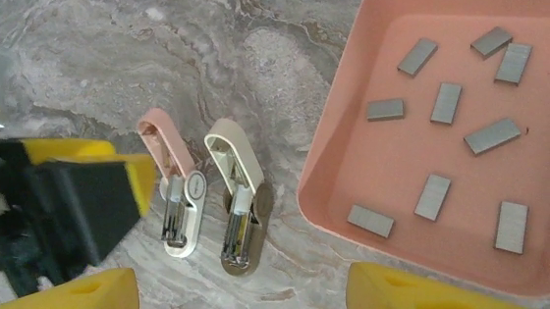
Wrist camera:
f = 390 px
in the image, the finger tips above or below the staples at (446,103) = Below.
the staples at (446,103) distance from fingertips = 20.5 cm.
